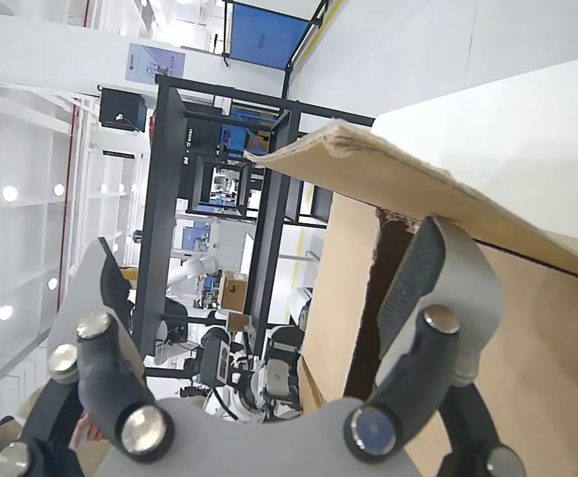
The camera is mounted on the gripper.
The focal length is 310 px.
In the actual world, the surface at <14, 51> is how far from the surface at <236, 398>? Reply in plain English.
Answer: The distance separating the surface at <14, 51> and the surface at <236, 398> is roughly 4.17 m.
Distance of the surface at <7, 25> from camera < 1.2 m?
Answer: No.
Checking: how far is the surface at <298, 336> from the surface at <7, 25>? Reply in plain English.
Answer: The straight-line distance between the surface at <298, 336> and the surface at <7, 25> is 4.31 m.
